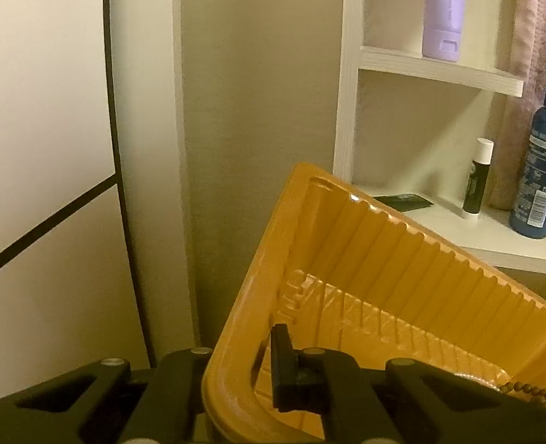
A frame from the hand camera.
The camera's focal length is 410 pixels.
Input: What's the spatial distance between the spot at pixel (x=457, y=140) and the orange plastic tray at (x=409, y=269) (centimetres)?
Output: 15.5 centimetres
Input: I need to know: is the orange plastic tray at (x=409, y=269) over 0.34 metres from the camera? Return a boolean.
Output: false
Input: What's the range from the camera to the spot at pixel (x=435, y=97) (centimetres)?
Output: 33.0 centimetres
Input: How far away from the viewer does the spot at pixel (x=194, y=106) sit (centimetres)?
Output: 38.4 centimetres
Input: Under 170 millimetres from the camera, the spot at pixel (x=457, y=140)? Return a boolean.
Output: false
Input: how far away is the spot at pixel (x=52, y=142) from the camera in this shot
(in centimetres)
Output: 28.0 centimetres
